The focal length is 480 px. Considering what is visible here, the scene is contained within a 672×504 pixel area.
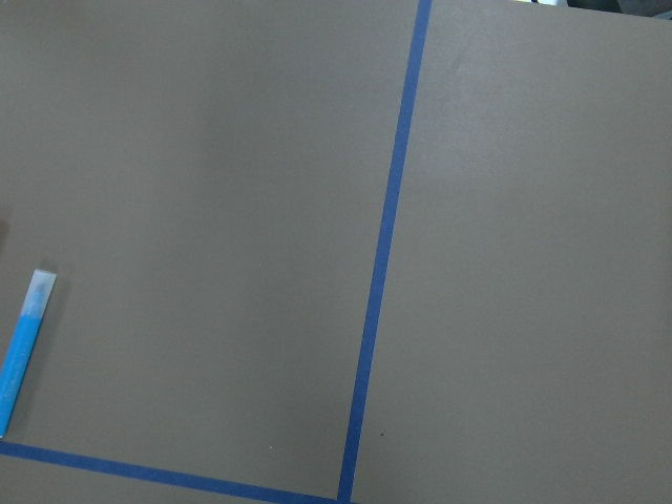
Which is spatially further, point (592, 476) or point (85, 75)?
point (85, 75)

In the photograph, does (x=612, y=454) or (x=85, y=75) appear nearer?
(x=612, y=454)

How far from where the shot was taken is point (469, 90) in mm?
377

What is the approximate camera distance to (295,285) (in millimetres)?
370

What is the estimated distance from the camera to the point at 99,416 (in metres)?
0.37

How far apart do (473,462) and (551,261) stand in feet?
0.53

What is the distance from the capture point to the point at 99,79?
1.272 feet

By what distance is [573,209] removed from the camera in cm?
36.7

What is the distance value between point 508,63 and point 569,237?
0.14 metres

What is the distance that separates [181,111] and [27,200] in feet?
0.46

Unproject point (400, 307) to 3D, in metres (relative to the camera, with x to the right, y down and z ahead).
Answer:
(0.049, 0.043, 0.367)

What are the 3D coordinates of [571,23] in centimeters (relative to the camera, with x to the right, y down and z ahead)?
(18.4, -17.7, 37.7)

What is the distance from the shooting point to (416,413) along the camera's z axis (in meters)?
0.36

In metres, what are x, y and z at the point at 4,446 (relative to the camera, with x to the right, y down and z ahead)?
(-0.254, 0.151, 0.369)

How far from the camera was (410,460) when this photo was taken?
1.176ft

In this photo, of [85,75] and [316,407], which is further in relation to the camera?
[85,75]

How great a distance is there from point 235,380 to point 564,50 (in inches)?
14.13

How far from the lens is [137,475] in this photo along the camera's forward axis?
1.196 feet

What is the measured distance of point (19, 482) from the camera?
14.43 inches

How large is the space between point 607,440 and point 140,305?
1.194 ft

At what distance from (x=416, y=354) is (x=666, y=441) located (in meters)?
0.19
